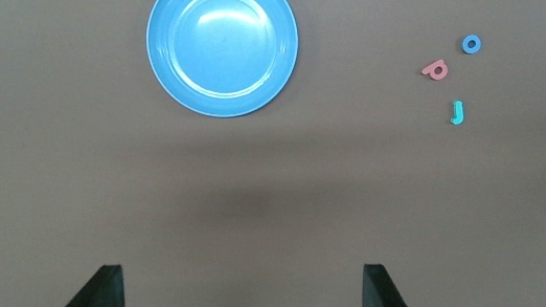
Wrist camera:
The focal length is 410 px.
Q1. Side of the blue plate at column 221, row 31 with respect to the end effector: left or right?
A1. Left.

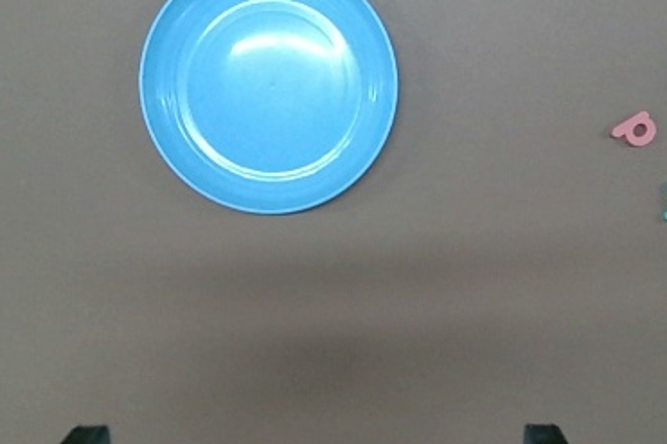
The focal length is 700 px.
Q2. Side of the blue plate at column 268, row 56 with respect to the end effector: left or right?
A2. Left.

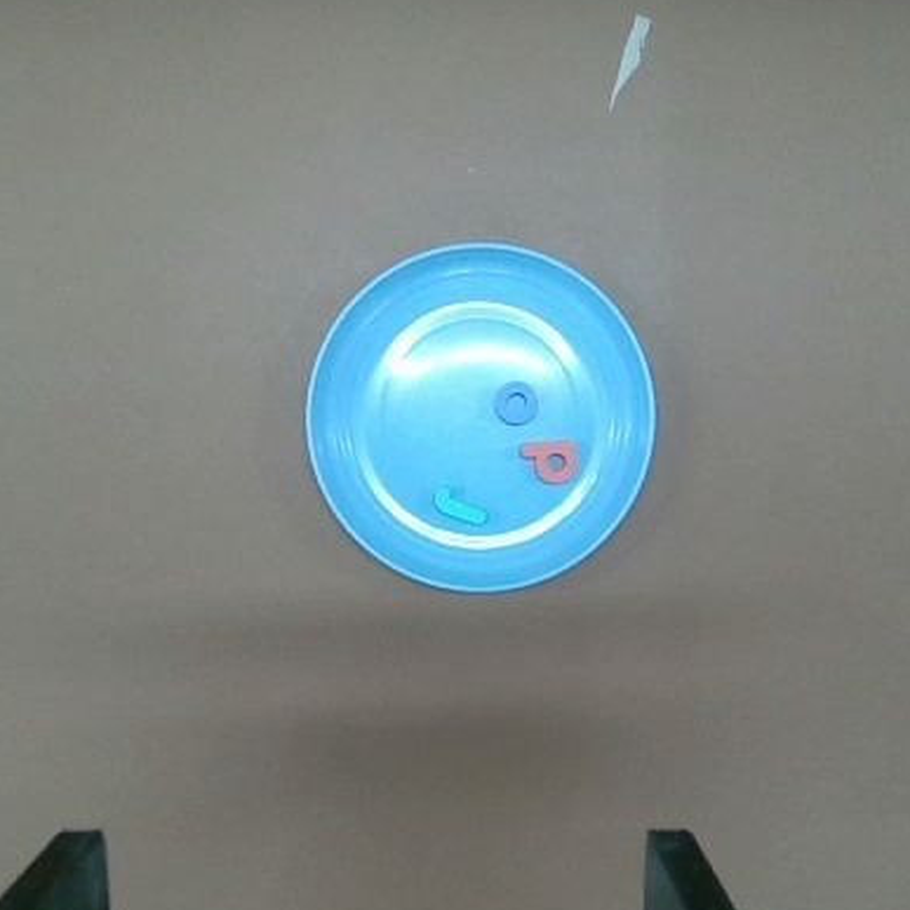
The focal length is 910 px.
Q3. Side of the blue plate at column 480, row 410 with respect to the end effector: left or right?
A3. Right.

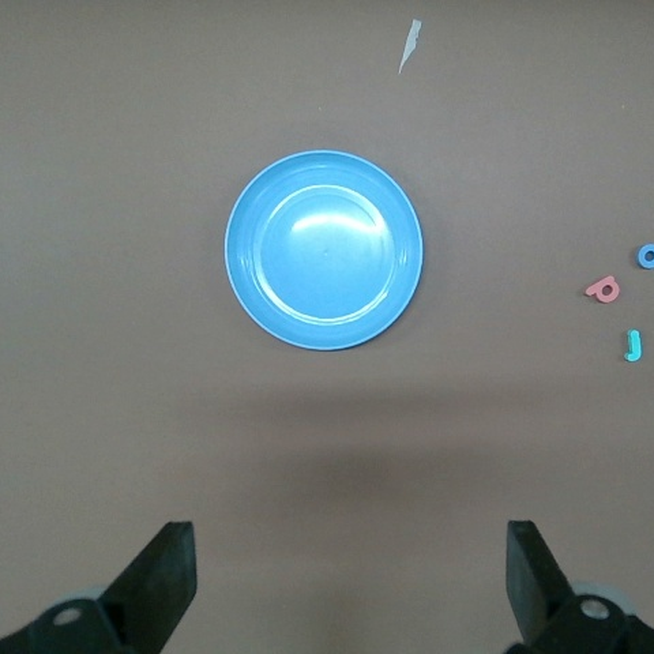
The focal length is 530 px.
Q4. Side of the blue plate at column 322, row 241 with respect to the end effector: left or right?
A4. Left.

